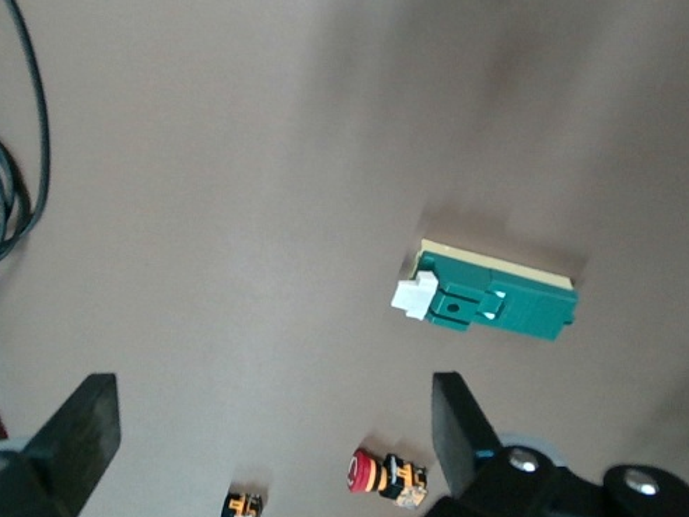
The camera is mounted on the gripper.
Where's the switch near column 486, row 300 relative to the claw, left or right?

Right

How far ahead along the tool axis is the switch near column 486, row 300 from the TCP?

23.2 cm

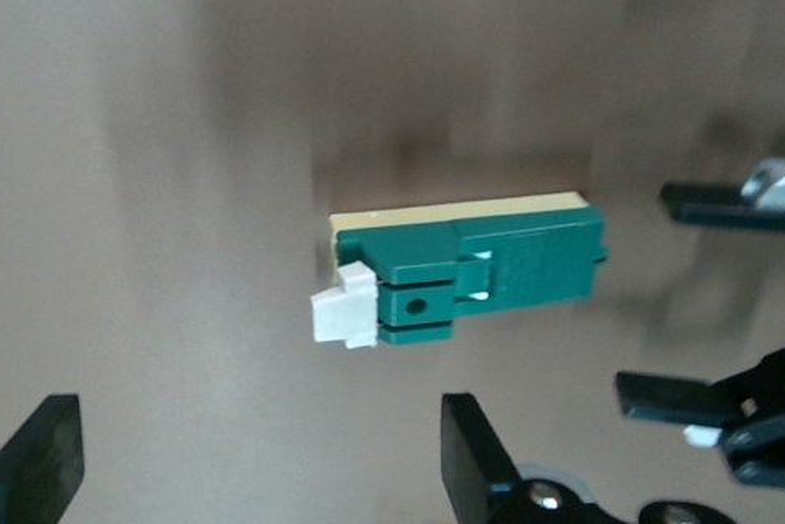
Where's the load switch near column 492, row 264 relative to the claw, left or right?

Right

How far ahead along the tool axis is the load switch near column 492, row 264 from the TCP?

11.5 cm

